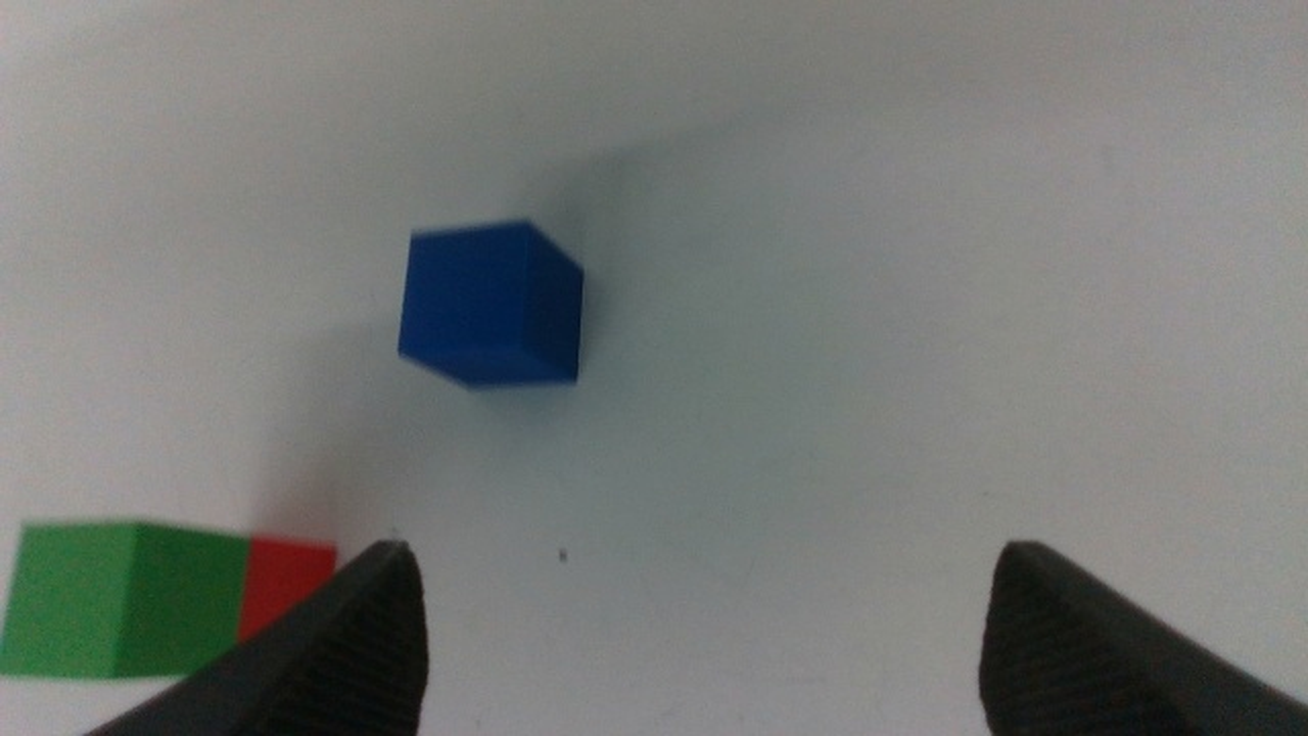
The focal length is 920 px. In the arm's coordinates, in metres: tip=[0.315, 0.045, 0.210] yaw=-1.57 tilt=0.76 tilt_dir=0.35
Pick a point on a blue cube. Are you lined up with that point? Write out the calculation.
Blue cube: pixel (493, 283)
Where the gripper would land, going straight down: (867, 678)
Offset right in the image ≈ -0.117 m
Offset up in the image ≈ 0.136 m
Image right, in the arm's axes = (cos(yaw), sin(yaw)) = (cos(-1.57), sin(-1.57)) = (0.001, -1.000)
Image up, in the arm's axes = (-sin(yaw), cos(yaw)) = (1.000, 0.001)
Move = offset right · image right + offset up · image up = -0.117 · (0.001, -1.000) + 0.136 · (1.000, 0.001) = (0.136, 0.117) m
New position = tip + move = (0.315, 0.045) + (0.136, 0.117) = (0.451, 0.162) m
Distance to move = √(0.136² + 0.117²) = 0.179 m
Lined up (within 0.02 m)? 0.179 ≥ 0.02, so no
